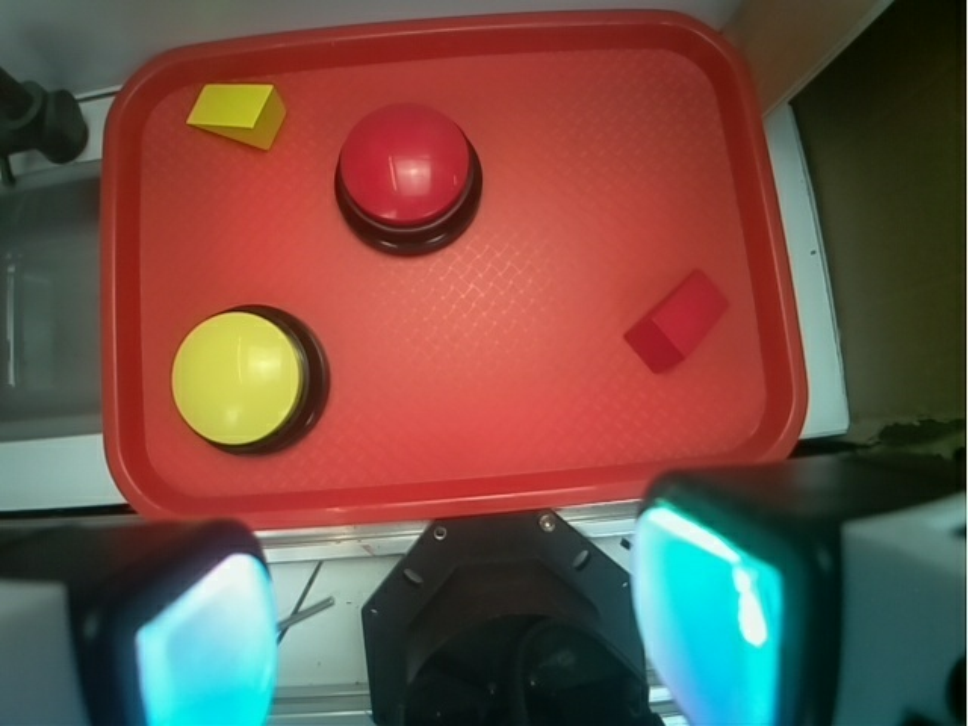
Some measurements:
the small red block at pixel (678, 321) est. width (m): 0.037
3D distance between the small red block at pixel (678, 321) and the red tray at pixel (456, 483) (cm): 17.4
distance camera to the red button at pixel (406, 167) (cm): 29.8
